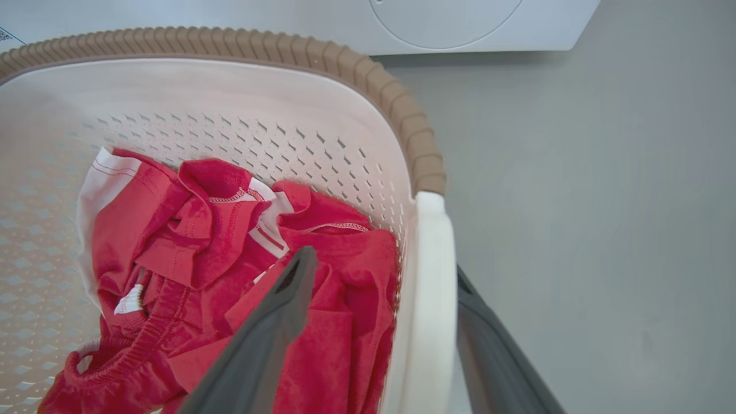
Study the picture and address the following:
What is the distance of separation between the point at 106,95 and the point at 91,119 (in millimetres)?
30

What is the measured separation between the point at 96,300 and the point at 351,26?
0.885 ft

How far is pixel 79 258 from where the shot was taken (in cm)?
19.9

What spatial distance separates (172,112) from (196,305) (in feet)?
0.403

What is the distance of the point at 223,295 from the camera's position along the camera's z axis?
0.614ft

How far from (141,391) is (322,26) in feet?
0.907

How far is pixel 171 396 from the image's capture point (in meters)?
0.188

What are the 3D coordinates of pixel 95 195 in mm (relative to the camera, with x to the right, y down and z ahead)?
(-191, -24, 192)

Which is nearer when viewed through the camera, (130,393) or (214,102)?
(214,102)

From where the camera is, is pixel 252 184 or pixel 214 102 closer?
pixel 214 102

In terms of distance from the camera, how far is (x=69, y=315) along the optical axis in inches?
7.71

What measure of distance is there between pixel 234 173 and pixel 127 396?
0.549ft

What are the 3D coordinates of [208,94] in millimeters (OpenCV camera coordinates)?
(-75, -64, 131)

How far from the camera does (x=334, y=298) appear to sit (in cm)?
15.9

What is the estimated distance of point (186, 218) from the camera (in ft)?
0.629

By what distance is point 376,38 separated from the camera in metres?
0.195

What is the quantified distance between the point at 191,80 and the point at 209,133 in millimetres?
37

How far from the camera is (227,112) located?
140 mm

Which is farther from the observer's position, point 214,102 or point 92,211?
point 92,211

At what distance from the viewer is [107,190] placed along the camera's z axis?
192 millimetres

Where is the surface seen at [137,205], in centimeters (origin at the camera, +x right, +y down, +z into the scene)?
(-15.7, -1.7, 19.0)
